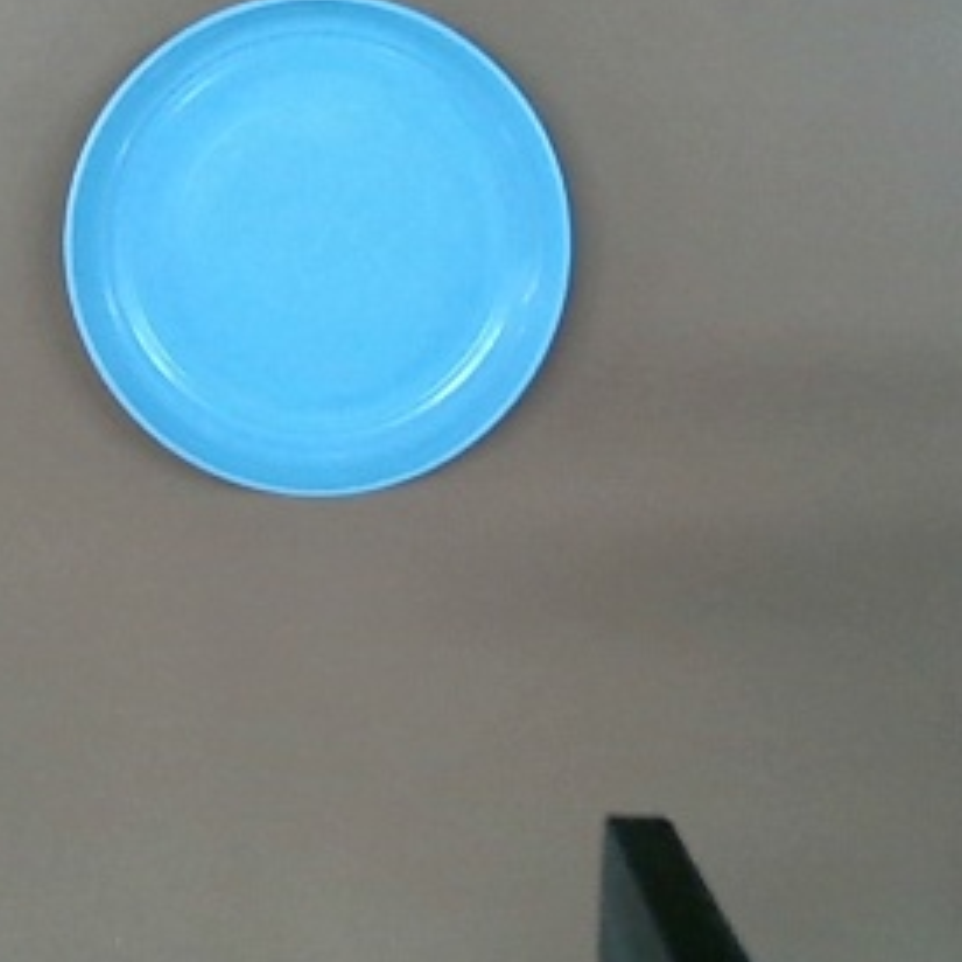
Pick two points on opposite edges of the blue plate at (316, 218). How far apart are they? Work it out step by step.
Actual size ≈ 19.8 cm
Edge pixels: (68, 244), (568, 244)
Apparent size = 568 − 68 = 500 px
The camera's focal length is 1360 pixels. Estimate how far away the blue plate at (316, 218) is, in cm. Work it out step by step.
Depth = focal length × actual size / apparent size = 1360 × 19.8 / 500 = 53.9 cm
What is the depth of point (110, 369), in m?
0.542
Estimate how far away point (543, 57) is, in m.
0.538
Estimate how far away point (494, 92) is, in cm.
52.9
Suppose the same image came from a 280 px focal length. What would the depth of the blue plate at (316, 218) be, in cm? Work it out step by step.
Depth = focal length × actual size / apparent size = 280 × 19.8 / 500 = 11.1 cm
